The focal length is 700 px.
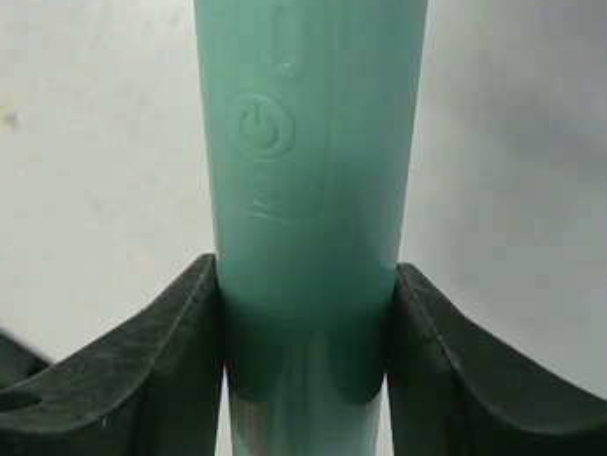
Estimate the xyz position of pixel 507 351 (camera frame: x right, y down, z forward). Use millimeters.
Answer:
(27, 16, 93)

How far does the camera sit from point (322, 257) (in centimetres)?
10.6

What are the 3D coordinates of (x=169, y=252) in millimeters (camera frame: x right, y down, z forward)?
(-52, 9, 274)

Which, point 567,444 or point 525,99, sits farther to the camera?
point 525,99

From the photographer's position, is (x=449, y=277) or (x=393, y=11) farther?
(x=449, y=277)

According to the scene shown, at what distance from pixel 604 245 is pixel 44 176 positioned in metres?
0.21

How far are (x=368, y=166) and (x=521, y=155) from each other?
0.432ft

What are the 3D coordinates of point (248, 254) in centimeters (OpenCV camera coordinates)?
(-0.8, 0.4, 10.9)

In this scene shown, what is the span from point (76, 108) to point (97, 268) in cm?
7.0

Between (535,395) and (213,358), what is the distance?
62 mm

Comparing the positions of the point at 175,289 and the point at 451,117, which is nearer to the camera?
the point at 175,289

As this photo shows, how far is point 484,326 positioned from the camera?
0.25 metres

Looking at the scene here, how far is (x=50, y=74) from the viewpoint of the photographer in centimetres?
25.0

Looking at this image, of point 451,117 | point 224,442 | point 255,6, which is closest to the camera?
point 255,6

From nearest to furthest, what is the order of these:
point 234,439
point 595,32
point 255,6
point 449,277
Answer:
point 255,6
point 234,439
point 595,32
point 449,277

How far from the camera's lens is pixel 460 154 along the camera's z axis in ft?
0.72

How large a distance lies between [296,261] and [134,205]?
0.571 feet

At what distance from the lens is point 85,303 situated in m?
0.30

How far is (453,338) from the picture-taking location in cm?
9.7

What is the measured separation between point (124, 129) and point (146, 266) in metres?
0.06

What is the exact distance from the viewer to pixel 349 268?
109mm

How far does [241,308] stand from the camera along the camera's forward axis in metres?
0.12

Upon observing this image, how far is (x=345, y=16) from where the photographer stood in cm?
8.3
